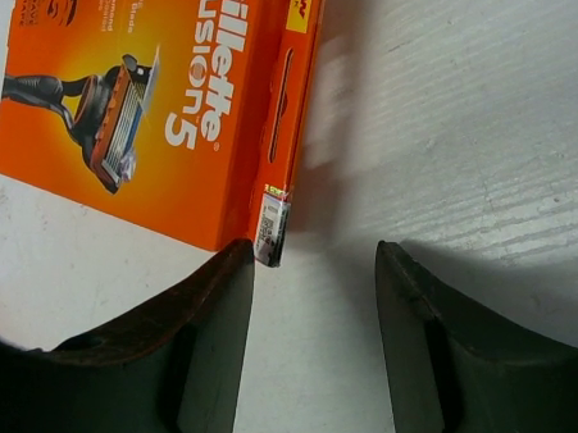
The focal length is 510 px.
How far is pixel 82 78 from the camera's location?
21.5cm

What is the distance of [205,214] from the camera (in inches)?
6.56

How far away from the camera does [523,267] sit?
0.421 ft

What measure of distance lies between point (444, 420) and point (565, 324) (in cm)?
7.4

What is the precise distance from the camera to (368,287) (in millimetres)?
156

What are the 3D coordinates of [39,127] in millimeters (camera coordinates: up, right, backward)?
(41, -115, -236)

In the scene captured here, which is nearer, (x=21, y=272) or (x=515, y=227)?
(x=515, y=227)

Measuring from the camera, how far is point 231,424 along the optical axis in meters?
0.120

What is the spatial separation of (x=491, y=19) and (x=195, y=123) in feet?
0.322

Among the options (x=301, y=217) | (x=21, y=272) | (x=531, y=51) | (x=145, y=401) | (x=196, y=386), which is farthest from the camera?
(x=21, y=272)

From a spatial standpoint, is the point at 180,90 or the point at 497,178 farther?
the point at 180,90

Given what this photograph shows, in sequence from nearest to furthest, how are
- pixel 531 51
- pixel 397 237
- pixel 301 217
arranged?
pixel 531 51 → pixel 397 237 → pixel 301 217

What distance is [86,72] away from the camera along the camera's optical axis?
21.3 centimetres

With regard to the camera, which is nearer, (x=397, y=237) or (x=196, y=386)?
(x=196, y=386)

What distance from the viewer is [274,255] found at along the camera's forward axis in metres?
0.150

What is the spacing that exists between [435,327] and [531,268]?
60 millimetres

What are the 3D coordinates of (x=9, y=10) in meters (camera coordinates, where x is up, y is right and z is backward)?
(0.129, -0.175, -0.315)

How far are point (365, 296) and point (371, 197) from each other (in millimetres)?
30

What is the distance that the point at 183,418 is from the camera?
8.1 cm

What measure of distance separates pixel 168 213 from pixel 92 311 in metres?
0.099

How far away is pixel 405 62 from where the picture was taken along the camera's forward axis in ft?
0.489

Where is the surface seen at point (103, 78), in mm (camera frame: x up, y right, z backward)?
(56, -76, -206)

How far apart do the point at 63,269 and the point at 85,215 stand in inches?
1.30
